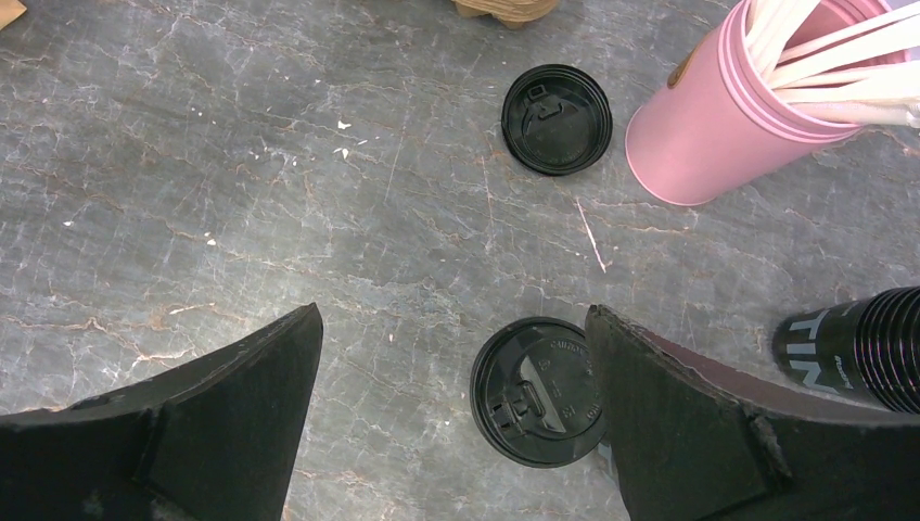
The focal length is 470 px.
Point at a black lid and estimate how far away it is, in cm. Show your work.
Pixel: (535, 398)
Opposite edges: (515, 322), (551, 467)
Size in the image = sqrt((551 - 515)^2 + (467 - 322)^2) = 149 px
Real size: about 8.6 cm
Distance from the camera = focal length * real size / size in the image = 470 * 8.6 / 149 = 27.1 cm
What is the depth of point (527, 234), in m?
0.398
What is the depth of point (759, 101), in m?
0.274
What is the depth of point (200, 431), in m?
0.079
